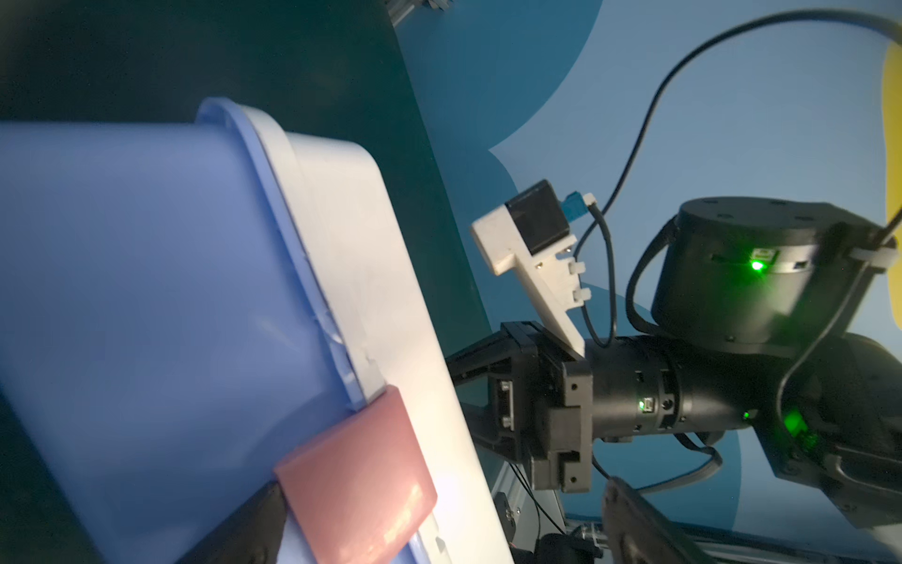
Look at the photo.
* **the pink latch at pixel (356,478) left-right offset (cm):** 2.6 to the left
